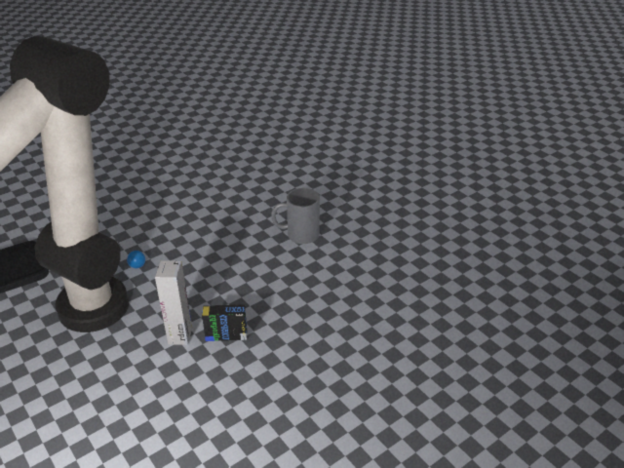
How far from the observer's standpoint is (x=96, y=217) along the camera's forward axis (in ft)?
4.12

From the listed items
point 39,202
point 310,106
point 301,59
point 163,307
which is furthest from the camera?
point 301,59

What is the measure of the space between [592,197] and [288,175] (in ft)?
2.56

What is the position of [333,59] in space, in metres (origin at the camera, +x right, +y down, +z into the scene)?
(0.077, -0.610, 2.355)

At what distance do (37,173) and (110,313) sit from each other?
0.65 m

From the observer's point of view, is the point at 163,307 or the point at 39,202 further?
the point at 39,202

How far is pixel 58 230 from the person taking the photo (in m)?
1.23

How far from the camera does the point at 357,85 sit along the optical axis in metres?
2.20

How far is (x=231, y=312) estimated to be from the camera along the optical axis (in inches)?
50.51

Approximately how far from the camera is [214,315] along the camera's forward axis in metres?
1.28

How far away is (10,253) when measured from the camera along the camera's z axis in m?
1.53

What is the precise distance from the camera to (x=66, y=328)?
4.411 feet

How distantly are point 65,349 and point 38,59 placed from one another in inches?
21.86

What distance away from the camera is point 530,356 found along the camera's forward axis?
1.29m

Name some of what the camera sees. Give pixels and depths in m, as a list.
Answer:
- box (224, 323): 1.291 m
- mug (300, 216): 1.509 m

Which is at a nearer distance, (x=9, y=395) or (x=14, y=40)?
(x=9, y=395)

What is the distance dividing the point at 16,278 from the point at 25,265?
1.67 inches

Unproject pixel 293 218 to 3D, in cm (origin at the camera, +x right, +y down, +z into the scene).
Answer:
(-4.1, -3.4, 152.0)
